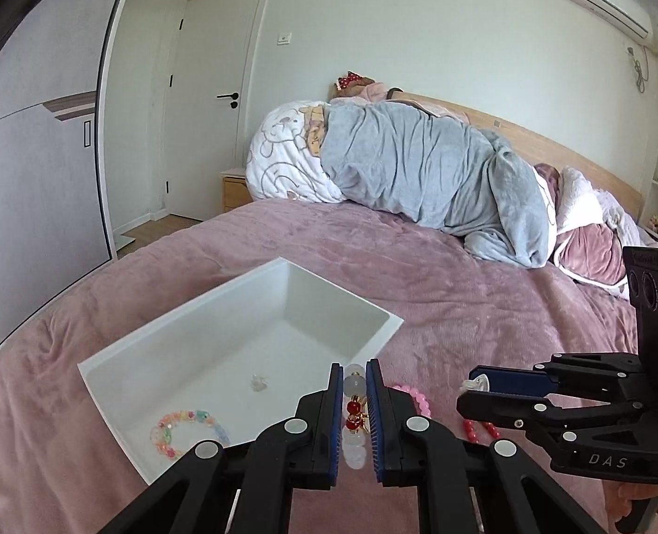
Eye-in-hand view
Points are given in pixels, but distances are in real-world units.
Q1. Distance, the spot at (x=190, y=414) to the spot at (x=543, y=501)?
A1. 32.0 centimetres

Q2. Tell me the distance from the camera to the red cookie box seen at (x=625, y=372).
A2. Not visible

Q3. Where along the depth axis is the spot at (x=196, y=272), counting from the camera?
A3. 46.9 centimetres

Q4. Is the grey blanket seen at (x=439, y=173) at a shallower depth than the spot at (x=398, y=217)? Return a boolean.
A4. True

